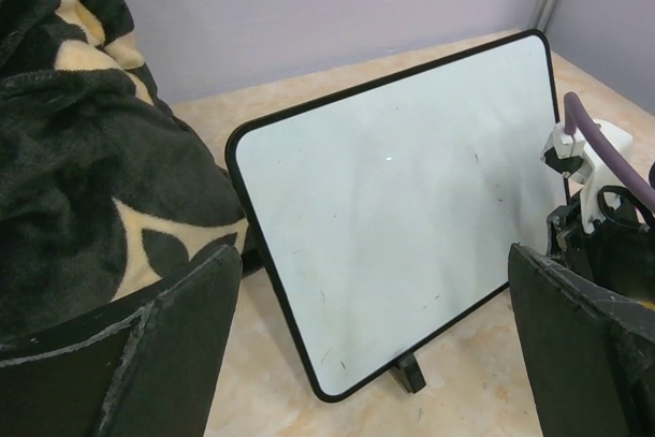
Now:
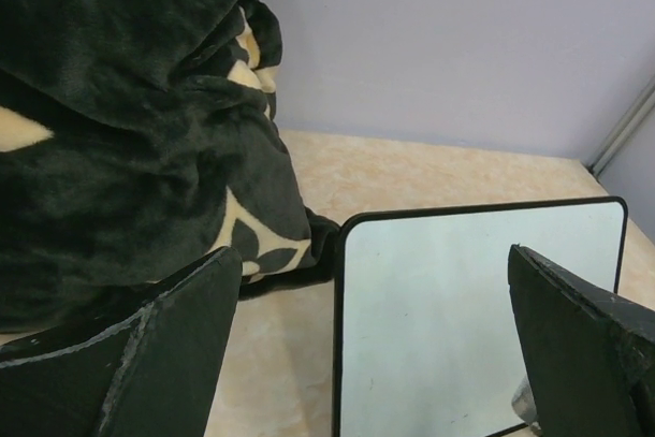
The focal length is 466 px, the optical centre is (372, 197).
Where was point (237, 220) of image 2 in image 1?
[144, 230]
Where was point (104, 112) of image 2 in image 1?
out of view
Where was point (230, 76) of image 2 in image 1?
[57, 65]
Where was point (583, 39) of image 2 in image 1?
out of view
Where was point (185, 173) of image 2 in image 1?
[45, 203]
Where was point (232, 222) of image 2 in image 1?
[138, 235]
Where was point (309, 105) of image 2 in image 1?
[207, 65]
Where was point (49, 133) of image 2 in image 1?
out of view
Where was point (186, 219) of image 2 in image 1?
[74, 254]
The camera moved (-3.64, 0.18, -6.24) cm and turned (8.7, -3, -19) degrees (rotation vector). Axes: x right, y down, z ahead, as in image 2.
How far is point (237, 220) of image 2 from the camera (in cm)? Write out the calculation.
Same point in image 1: (144, 230)
Lens distortion: small
Corrected for the turn = (144, 230) rotated by (-8.7, 3, 19) degrees = (161, 228)
Disparity in x = 161 - 237 = -76 px
Pixels from centre = 161 - 372 = -211 px
Depth = (focal length * move right - pixels from centre * move ahead) / disparity = (466 * (-3.64) - (-211) * (-6.24)) / (-76) = (-1696.24 - 1316.64) / (-76) = -3012.88 / (-76) = 39.6 cm
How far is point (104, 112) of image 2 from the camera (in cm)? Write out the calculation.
Same point in image 1: out of view, so can't triangulate
Estimated depth ≈ 28.4 cm
